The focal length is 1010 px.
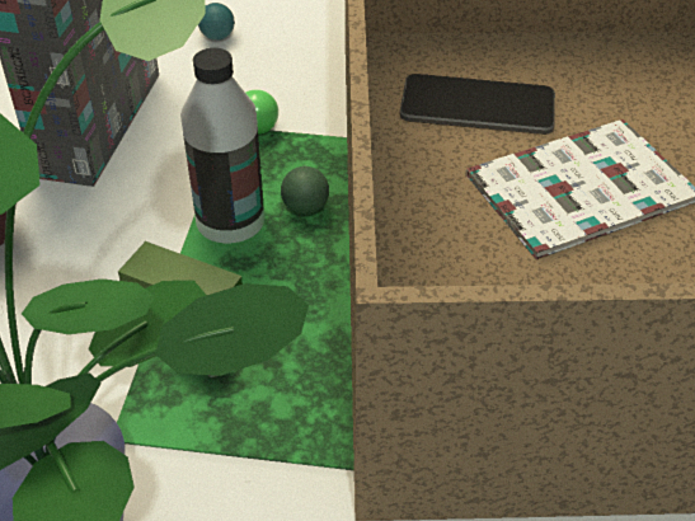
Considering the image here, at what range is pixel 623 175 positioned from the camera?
915 millimetres

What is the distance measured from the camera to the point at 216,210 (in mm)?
842

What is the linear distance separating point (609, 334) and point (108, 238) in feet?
1.581

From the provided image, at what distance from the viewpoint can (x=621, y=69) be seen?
1.048m

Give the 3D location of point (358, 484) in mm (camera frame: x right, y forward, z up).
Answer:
(8, 655, -144)

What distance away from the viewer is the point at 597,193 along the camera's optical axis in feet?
2.947

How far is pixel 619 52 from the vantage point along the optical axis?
107.0 cm

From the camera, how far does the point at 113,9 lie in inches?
18.05

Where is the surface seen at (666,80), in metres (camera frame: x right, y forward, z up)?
(0.332, 1.034, 0.187)

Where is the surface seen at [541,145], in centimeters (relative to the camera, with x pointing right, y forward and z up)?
(18.4, 94.6, 10.9)

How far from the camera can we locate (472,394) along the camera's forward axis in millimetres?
588

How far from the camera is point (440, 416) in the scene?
23.72 inches

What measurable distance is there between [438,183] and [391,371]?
38.0 cm

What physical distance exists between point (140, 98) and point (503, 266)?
40.5cm

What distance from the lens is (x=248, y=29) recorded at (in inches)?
43.47
